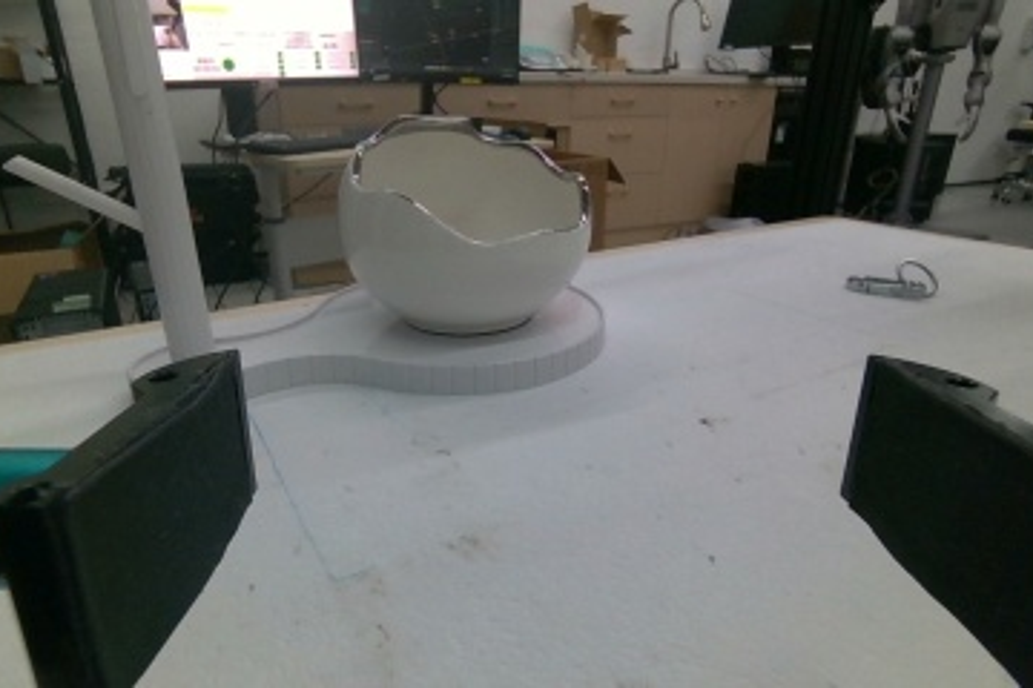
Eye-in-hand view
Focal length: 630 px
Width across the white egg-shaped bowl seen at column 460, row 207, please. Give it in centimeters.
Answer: 12.3 centimetres
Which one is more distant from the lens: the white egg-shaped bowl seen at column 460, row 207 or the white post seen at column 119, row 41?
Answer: the white egg-shaped bowl
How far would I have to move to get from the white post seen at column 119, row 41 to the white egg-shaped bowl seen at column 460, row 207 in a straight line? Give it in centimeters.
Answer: 18.9 centimetres
